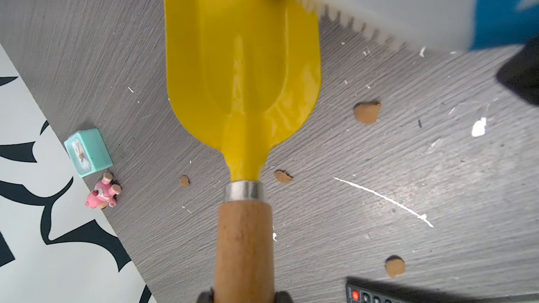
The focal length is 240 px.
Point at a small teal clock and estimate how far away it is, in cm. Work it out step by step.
Location: (84, 146)
Opposite edges: (70, 158), (104, 144)
Size in the image = √((104 - 70)² + (158 - 144)²) = 37 px
Actual size ≈ 5.5 cm
Distance from the camera = focal length · actual size / size in the image = 240 · 5.5 / 37 = 35.7 cm
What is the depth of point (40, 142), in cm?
48.4
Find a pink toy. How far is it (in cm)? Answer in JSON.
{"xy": [101, 197], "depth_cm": 38.4}
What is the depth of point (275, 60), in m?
0.095
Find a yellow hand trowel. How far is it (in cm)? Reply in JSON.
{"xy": [243, 37], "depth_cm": 9.3}
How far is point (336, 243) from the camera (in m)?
0.228
